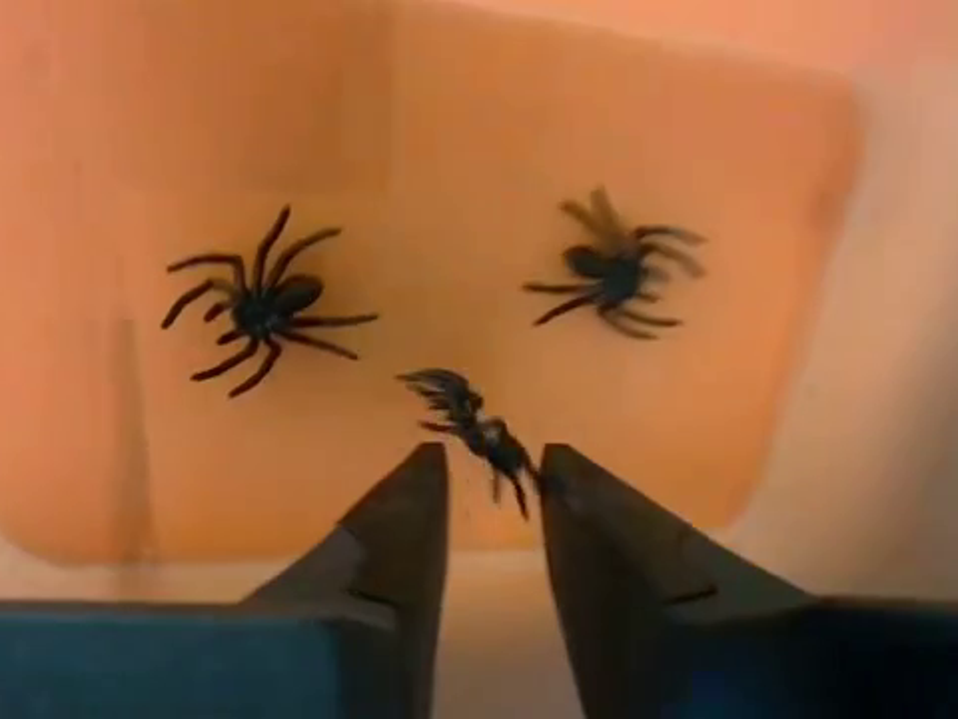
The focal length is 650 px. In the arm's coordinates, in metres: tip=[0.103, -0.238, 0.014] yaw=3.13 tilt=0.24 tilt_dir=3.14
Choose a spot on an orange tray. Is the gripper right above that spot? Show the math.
Orange tray: pixel (58, 402)
Where the gripper would land: (456, 408)
Offset right in the image ≈ -0.075 m
Offset up in the image ≈ 0.010 m
Image right, in the arm's axes = (cos(yaw), sin(yaw)) = (cos(3.13), sin(3.13)) = (-1.000, 0.012)
Image up, in the arm's axes = (-sin(yaw), cos(yaw)) = (-0.012, -1.000)
Move = offset right * image right + offset up * image up = -0.075 * (-1.000, 0.012) + 0.010 * (-0.012, -1.000) = (0.075, -0.011) m
Goal = tip + move = (0.103, -0.238) + (0.075, -0.011) = (0.178, -0.249) m
Length of the move = sqrt(0.075^2 + (-0.011)^2) = 0.076 m
Lined up (within 0.02 m)? 0.076 >= 0.02, so no
